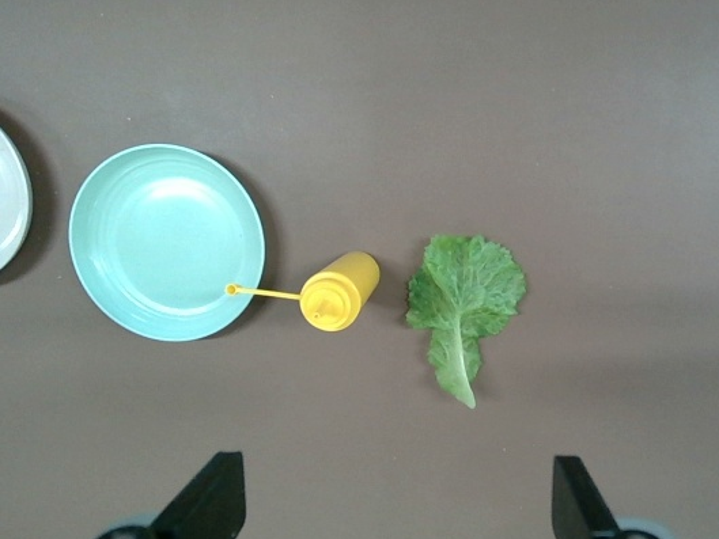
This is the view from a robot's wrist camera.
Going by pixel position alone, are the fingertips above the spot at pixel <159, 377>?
no
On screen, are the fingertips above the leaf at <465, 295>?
no
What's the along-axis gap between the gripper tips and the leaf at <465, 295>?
0.367 meters
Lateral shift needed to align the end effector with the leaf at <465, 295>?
0.041 meters right
